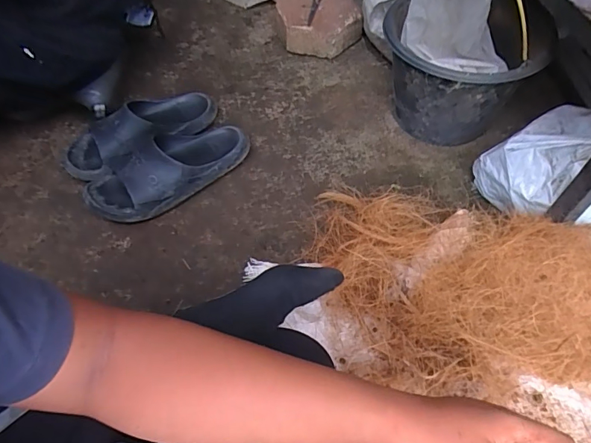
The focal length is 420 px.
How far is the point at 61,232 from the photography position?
2.463ft

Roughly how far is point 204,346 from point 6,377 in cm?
13.8

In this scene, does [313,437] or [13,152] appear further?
[13,152]

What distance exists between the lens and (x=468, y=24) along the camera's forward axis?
0.673m

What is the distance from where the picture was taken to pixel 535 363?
1.640 feet

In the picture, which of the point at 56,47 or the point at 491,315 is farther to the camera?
the point at 56,47

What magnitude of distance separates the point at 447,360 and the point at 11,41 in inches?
35.49

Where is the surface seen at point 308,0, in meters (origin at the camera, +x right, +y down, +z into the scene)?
(0.032, -0.529, 1.010)

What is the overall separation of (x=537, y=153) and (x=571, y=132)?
0.108 m

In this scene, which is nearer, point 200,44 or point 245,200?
point 245,200

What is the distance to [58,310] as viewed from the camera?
1.026 ft

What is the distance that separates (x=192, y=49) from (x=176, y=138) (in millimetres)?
369

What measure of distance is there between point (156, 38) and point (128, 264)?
0.662 m

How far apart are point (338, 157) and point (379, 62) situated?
1.042 ft

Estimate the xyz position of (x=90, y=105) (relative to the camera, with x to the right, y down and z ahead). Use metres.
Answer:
(-0.418, -0.236, 0.857)

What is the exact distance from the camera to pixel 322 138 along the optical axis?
0.854m

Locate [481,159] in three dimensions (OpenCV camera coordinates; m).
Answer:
(0.323, -0.108, 0.733)

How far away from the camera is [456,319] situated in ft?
1.792

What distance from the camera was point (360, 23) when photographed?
3.268 feet

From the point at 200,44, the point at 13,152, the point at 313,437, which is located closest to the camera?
the point at 313,437

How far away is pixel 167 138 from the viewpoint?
795 millimetres

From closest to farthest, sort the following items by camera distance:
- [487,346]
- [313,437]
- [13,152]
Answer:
[313,437], [487,346], [13,152]

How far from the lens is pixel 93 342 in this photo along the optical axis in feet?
1.075
